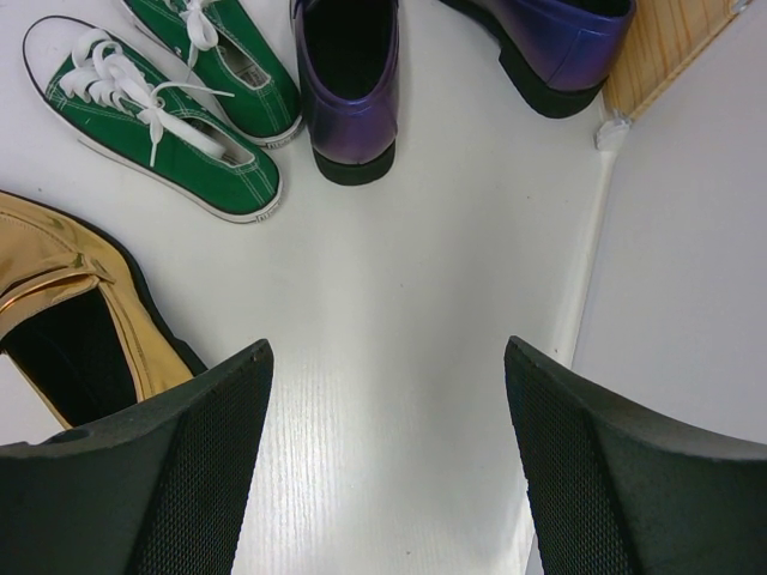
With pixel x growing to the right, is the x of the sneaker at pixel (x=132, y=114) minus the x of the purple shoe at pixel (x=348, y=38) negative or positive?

negative

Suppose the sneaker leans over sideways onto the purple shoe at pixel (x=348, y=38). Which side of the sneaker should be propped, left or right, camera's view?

right

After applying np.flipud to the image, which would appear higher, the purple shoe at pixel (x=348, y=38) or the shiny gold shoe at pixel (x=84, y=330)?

the shiny gold shoe

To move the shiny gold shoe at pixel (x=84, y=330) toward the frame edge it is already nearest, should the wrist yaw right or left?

right

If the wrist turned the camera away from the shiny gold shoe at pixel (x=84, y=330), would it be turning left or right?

right

